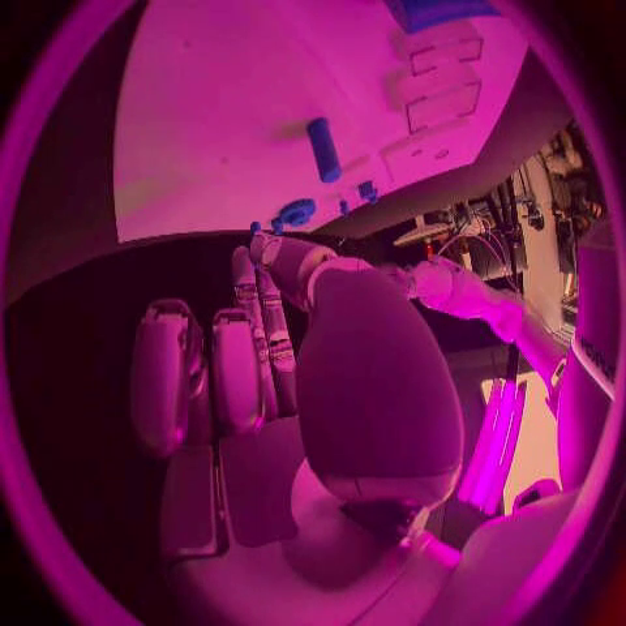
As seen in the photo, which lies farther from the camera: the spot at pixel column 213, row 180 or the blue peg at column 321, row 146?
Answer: spot at pixel column 213, row 180
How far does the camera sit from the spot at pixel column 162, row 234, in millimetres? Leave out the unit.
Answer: 170
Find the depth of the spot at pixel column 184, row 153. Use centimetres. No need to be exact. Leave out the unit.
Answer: 9
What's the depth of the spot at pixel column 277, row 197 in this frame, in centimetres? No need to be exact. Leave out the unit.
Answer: 21
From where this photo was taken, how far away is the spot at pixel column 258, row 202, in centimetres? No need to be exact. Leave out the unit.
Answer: 21
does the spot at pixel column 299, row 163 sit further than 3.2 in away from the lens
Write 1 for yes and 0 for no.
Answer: 1
